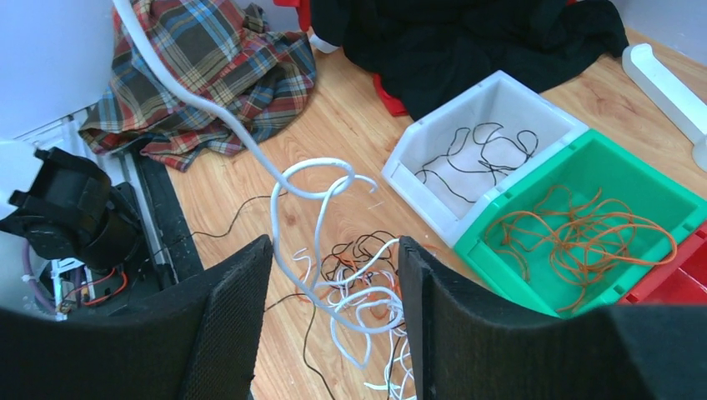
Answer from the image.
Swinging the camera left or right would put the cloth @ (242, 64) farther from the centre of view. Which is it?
Right.
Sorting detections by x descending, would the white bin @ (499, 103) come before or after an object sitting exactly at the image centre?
Before.
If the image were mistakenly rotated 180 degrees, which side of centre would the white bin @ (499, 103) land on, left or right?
Left.
